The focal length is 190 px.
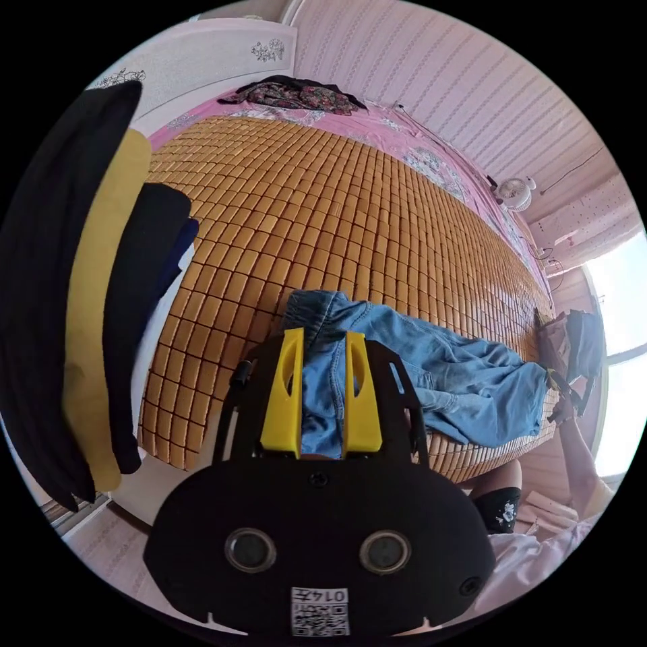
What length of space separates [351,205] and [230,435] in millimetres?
413

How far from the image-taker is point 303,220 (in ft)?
0.99

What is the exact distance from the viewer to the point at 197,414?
19.9 cm

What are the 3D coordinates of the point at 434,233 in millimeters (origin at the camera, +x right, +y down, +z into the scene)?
(274, -245, 399)

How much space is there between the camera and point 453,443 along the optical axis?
29.0cm

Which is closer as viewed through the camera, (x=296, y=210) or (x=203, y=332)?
(x=203, y=332)

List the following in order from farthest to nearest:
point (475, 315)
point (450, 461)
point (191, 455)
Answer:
point (475, 315), point (450, 461), point (191, 455)

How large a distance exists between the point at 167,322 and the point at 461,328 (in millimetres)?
535

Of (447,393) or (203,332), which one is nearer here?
(203,332)

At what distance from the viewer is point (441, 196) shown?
483 mm

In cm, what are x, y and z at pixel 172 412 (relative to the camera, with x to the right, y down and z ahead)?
(-20.6, 10.9, 18.9)

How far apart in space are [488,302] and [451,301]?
200 mm

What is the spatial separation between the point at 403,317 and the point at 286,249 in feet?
0.71

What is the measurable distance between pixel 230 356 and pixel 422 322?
12.01 inches

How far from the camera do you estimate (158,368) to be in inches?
7.69

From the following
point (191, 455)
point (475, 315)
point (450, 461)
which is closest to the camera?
point (191, 455)

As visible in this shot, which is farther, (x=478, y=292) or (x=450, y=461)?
(x=478, y=292)

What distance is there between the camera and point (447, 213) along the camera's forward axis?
1.497 ft

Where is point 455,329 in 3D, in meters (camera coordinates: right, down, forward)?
(0.270, -0.003, 0.344)

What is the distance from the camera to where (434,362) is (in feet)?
0.99

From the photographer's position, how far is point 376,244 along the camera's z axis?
1.088ft

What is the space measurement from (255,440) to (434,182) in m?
0.85

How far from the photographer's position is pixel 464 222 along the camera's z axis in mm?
480
